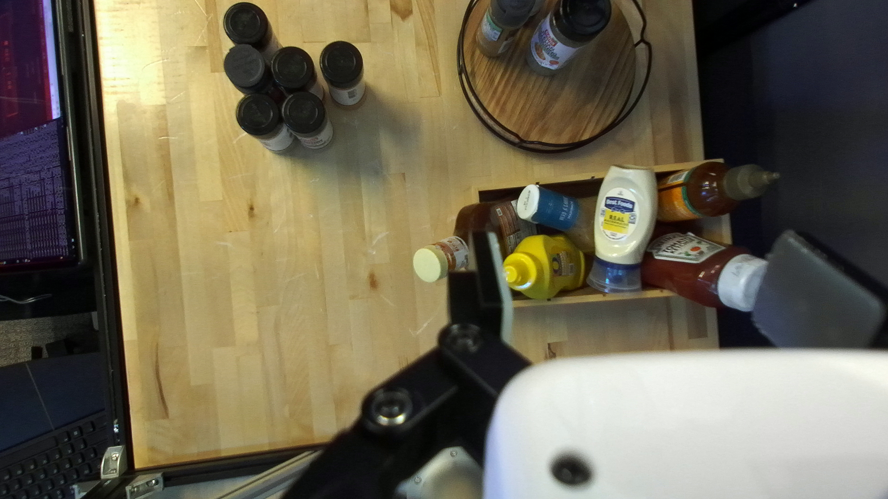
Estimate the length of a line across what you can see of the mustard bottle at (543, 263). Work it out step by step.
Actual span ≈ 7.1 cm
Opposite edges: (536, 235), (552, 297)
Apparent span = √((552 − 536)² + (297 − 235)²) = 64 px
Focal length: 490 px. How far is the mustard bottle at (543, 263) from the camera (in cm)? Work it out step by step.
Distance from the camera = focal length × actual span / apparent span = 490 × 7.1 / 64 = 54.4 cm
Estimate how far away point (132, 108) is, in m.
0.588
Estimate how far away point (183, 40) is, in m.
0.594
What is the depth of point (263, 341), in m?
0.604
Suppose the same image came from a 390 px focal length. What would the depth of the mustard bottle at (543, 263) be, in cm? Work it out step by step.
Distance from the camera = focal length × actual span / apparent span = 390 × 7.1 / 64 = 43.3 cm
